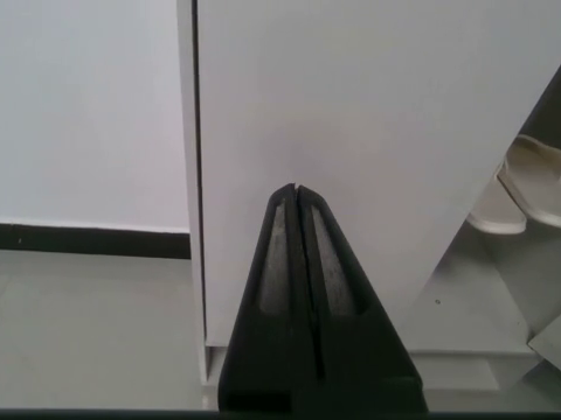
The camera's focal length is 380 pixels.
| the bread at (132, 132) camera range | not visible |
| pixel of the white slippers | (534, 195) |
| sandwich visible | no |
